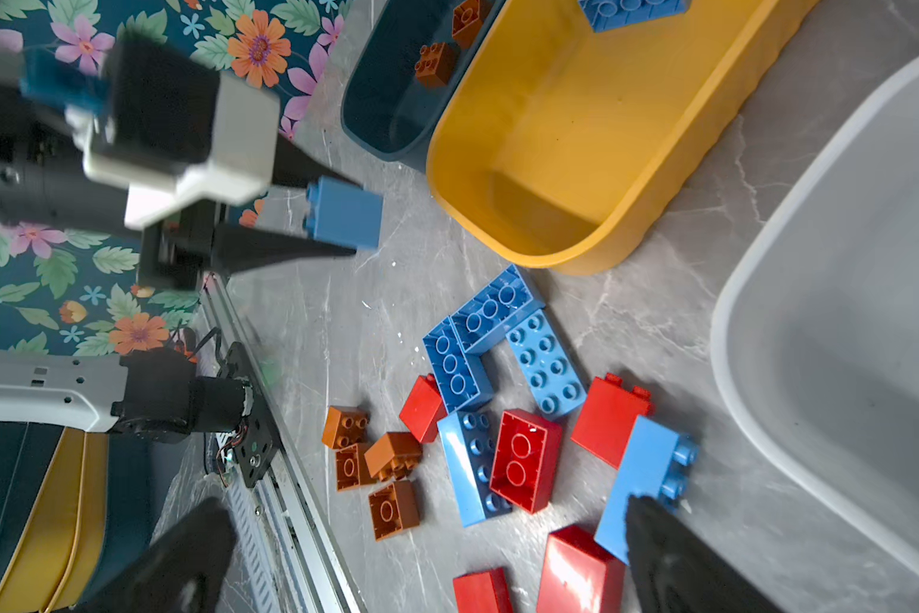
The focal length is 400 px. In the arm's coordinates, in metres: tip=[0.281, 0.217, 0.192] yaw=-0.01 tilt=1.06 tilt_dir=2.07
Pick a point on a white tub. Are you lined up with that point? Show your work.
White tub: pixel (841, 323)
Where the gripper would land if lowered straight down: (635, 496)
Offset right in the image: about 0.100 m
Offset up in the image: about 0.068 m
Image right, in the arm's axes = (cos(yaw), sin(yaw)) = (cos(-0.01), sin(-0.01)) = (1.000, -0.010)
Image up, in the arm's axes = (-sin(yaw), cos(yaw)) = (0.010, 1.000)
Move = offset right * image right + offset up * image up = 0.100 * (1.000, -0.010) + 0.068 * (0.010, 1.000) = (0.101, 0.067) m
Target = tip + move = (0.281, 0.217) + (0.101, 0.067) = (0.382, 0.284) m
Length of the move = sqrt(0.101^2 + 0.067^2) = 0.121 m
Lined up (within 0.02 m)? 0.121 >= 0.02, so no
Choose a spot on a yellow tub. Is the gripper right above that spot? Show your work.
Yellow tub: pixel (583, 119)
Where the gripper would land if lowered straight down: (635, 496)
Offset right in the image: about 0.014 m, ignoring height (the point only appears left of the landing spot because of the viewpoint)
Offset up in the image: about 0.229 m
Image right, in the arm's axes = (cos(yaw), sin(yaw)) = (cos(-0.01), sin(-0.01)) = (1.000, -0.010)
Image up, in the arm's axes = (-sin(yaw), cos(yaw)) = (0.010, 1.000)
Move = offset right * image right + offset up * image up = 0.014 * (1.000, -0.010) + 0.229 * (0.010, 1.000) = (0.016, 0.229) m
Target = tip + move = (0.281, 0.217) + (0.016, 0.229) = (0.297, 0.446) m
Length of the move = sqrt(0.016^2 + 0.229^2) = 0.230 m
Lined up (within 0.02 m)? 0.230 >= 0.02, so no
